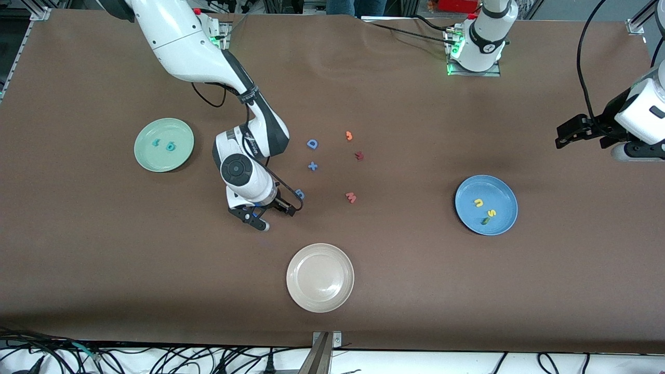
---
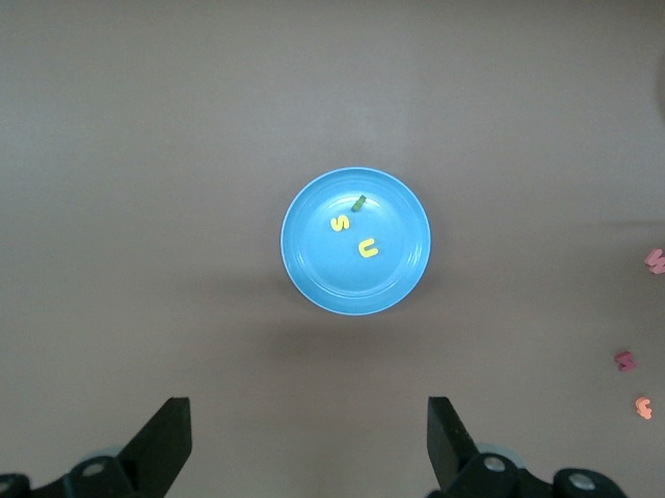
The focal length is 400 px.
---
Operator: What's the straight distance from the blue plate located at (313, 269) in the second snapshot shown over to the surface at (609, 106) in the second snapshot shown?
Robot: about 45.1 cm
